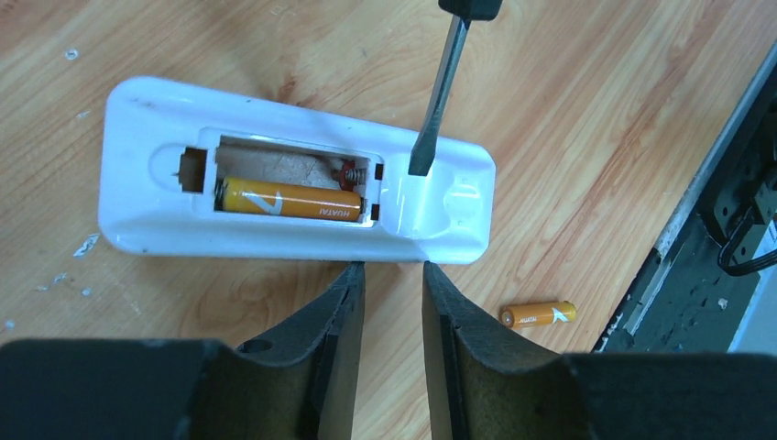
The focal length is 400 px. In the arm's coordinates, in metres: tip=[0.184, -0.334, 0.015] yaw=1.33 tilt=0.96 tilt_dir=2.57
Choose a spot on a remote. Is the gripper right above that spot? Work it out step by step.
Remote: at (152, 207)
Where the gripper would land: (380, 267)
Offset right in the picture ≈ -0.076 m
Offset up in the picture ≈ 0.021 m
Picture right, in the arm's axes = (cos(yaw), sin(yaw)) = (cos(1.33), sin(1.33)) = (0.238, 0.971)
Picture up, in the arm's axes = (-sin(yaw), cos(yaw)) = (-0.971, 0.238)
Move = offset right × picture right + offset up × picture up = -0.076 × (0.238, 0.971) + 0.021 × (-0.971, 0.238) = (-0.038, -0.069) m
New position = tip + move = (0.184, -0.334) + (-0.038, -0.069) = (0.146, -0.403) m
Distance to move = √((-0.038)² + (-0.069)²) = 0.079 m
Lined up (within 0.02 m)? 0.079 ≥ 0.02, so no
